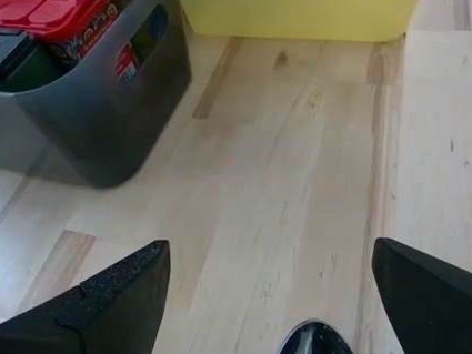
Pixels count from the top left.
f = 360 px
For the red-lidded container @ (67, 16) to come late in a sideways sweep across the picture, which side should the sweep start on, right or left? Answer in JSON.
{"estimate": "right"}
Drag the red-lidded container @ (67, 16) horizontally toward the nearest side edge of the frame. Which of its sides is at the front, right or left? Answer in JSON.
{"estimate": "left"}
Which side of the bin @ (89, 119) would you tap to send it toward the middle of the picture, left or right? Answer in JSON.
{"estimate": "left"}
